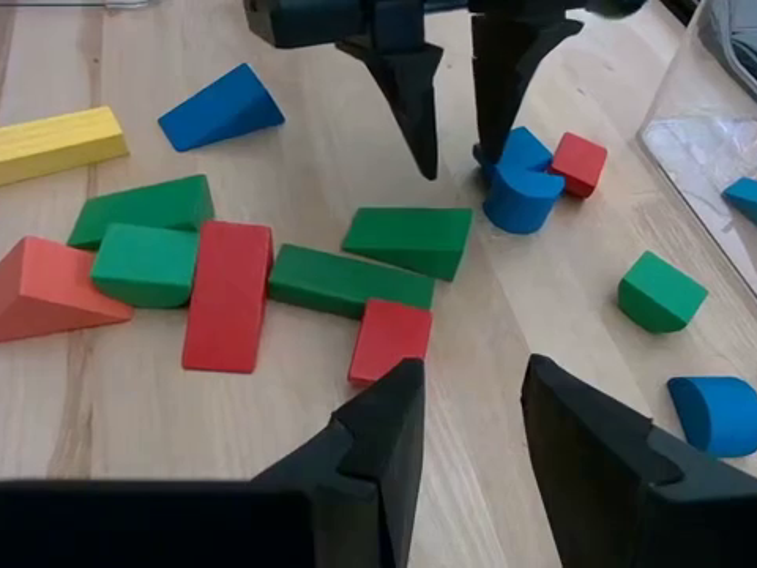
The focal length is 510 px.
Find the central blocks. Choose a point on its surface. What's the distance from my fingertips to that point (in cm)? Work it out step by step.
Where the fingertips would meet: pixel (482, 373), depth ≈ 10.9 cm
Central blocks: pixel (317, 276), depth ≈ 23.5 cm
Forward = object depth - fingertip depth = 23.5 - 10.9 = 12.6 cm
Right of the fingertips ≈ -6.3 cm
Down from the fingertips ≈ -2.3 cm
Total distance = √(forward² + right² + down²) = √(12.6² + (-6.3)² + (-2.3)²) = 14.3 cm
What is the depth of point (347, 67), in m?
0.352
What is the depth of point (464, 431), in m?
0.221
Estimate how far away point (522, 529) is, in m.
0.202
